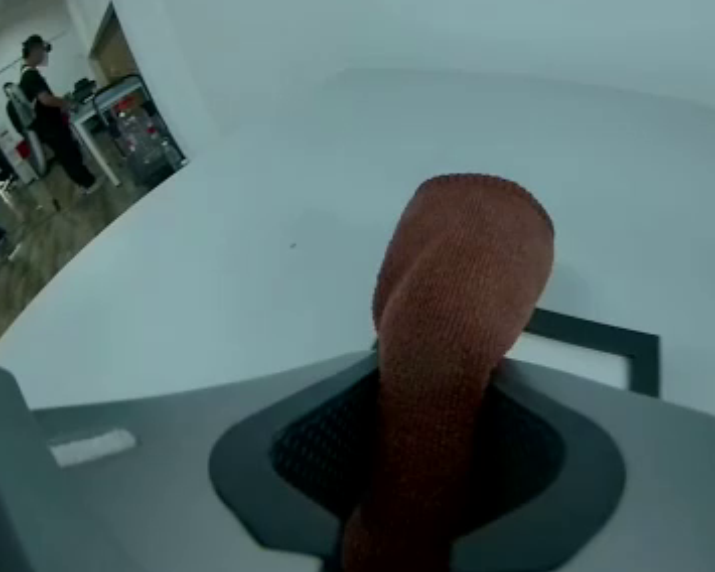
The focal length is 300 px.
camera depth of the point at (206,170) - 389 mm.
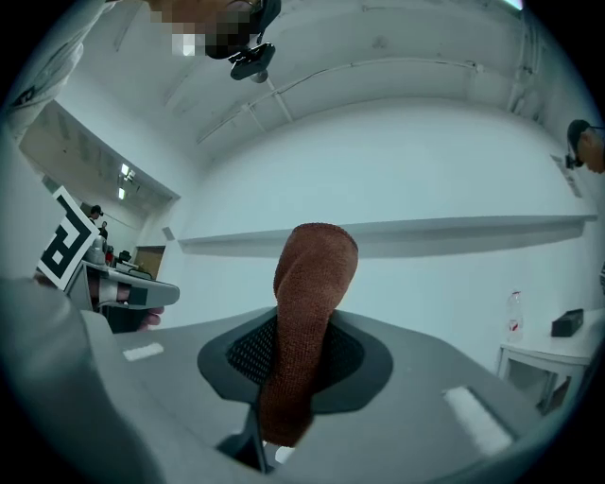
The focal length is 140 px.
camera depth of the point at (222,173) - 1598 mm.
